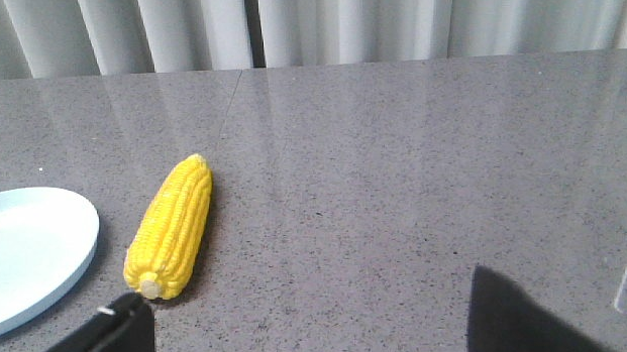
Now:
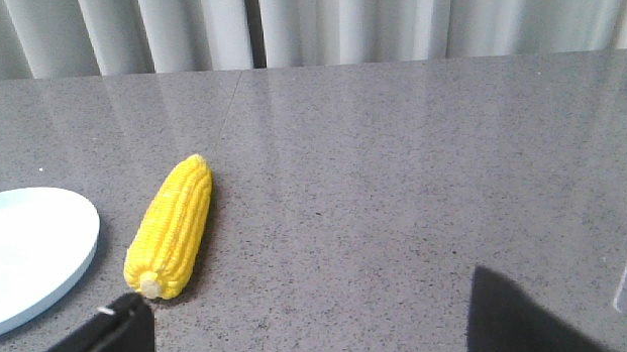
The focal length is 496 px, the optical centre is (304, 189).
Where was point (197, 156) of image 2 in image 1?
[197, 156]
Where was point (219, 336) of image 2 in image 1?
[219, 336]
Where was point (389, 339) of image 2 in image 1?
[389, 340]
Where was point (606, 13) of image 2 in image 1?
[607, 13]
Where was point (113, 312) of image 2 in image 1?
on the gripper
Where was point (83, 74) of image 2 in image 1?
[82, 73]
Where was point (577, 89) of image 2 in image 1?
[577, 89]
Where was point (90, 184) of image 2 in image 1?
[90, 183]
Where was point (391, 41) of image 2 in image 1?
[391, 41]
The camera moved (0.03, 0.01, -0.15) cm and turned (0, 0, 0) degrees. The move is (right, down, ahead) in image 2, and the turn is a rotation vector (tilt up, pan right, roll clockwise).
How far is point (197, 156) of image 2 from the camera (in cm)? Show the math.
Match in image 1: (197, 156)
Lens distortion: small
Without the rotation = (197, 156) rotated by (0, 0, 0) degrees = (197, 156)
Disparity in x = 197 - 197 = 0 px, too small to triangulate
Estimated depth ≈ 49.5 cm
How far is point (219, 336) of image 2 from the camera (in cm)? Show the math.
Match in image 1: (219, 336)
Lens distortion: small
Without the rotation = (219, 336) rotated by (0, 0, 0) degrees = (219, 336)
Disparity in x = 219 - 219 = 0 px, too small to triangulate
Estimated depth ≈ 35.9 cm
